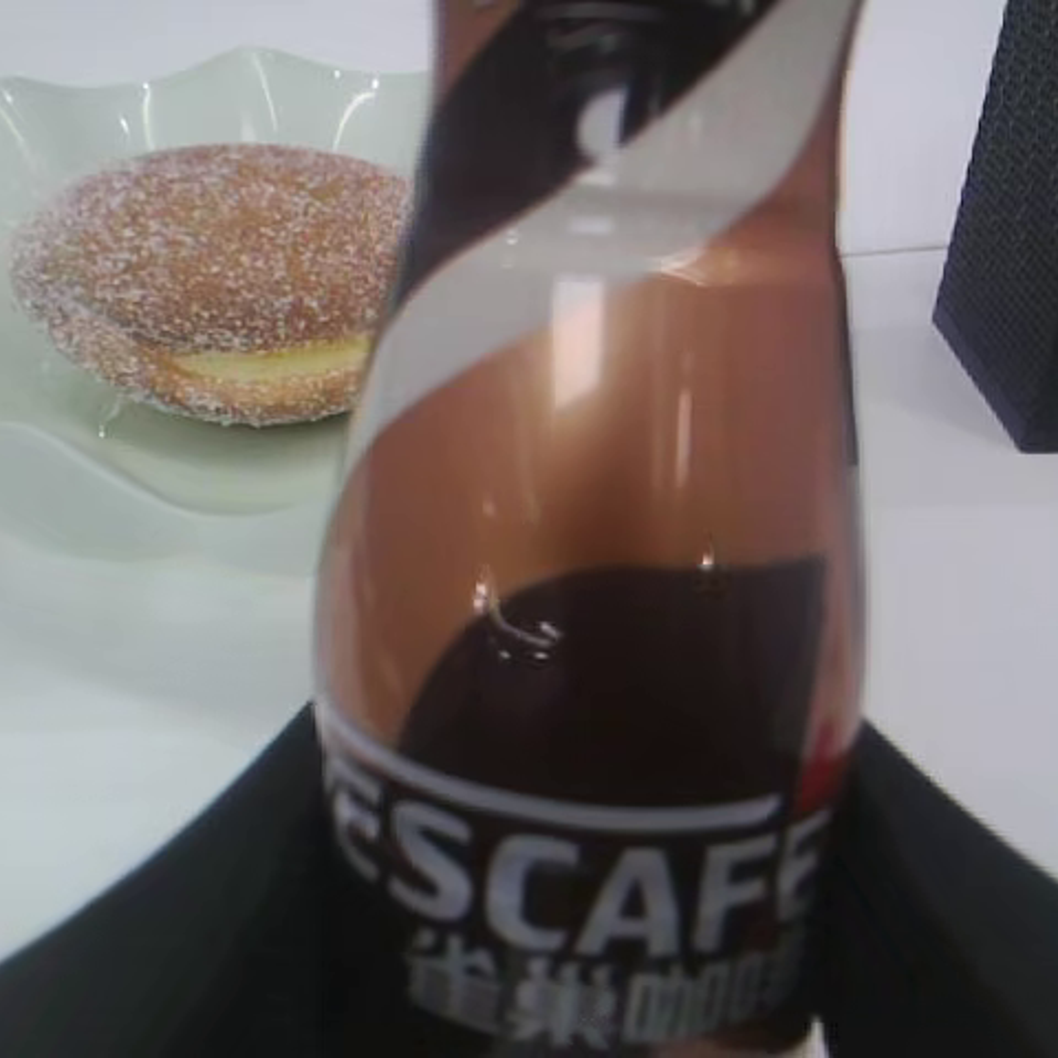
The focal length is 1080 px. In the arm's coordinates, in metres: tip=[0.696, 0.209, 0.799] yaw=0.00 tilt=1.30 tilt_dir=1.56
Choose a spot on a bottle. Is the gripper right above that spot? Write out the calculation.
Bottle: pixel (602, 554)
Going straight down, the gripper lands at: (576, 778)
Gap right in the image: about -0.001 m
Gap up in the image: about -0.017 m (as if seen from straight overhead; perspective puts the point's pixel above the landing spot)
Image right, in the arm's axes = (cos(yaw), sin(yaw)) = (cos(0.00), sin(0.00)) = (1.000, 0.000)
Image up, in the arm's axes = (-sin(yaw), cos(yaw)) = (0.000, 1.000)
Move = gap right * image right + gap up * image up = -0.001 * (1.000, 0.000) + (-0.017) * (0.000, 1.000) = (-0.001, -0.017) m
New position = tip + move = (0.696, 0.209) + (-0.001, -0.017) = (0.695, 0.192) m
Distance to move = sqrt((-0.001)^2 + (-0.017)^2) = 0.017 m
Lined up (within 0.02 m)? 0.017 < 0.02, so yes
